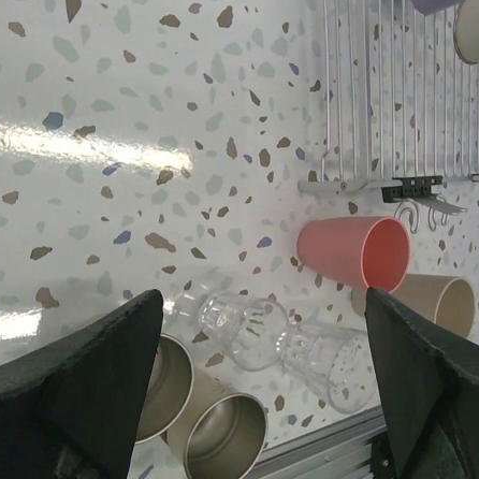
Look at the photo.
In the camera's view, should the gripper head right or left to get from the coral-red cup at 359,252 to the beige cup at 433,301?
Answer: Right.
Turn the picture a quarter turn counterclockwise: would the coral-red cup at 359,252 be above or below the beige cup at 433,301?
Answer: Below.
